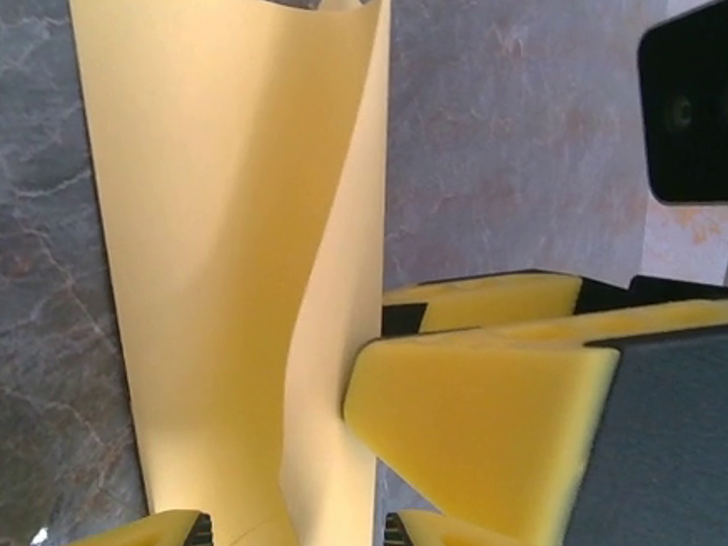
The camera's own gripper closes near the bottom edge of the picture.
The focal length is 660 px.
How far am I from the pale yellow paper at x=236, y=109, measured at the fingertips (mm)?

Distance from the claw tips to the pale yellow paper at x=236, y=109 is estimated at 70 millimetres.

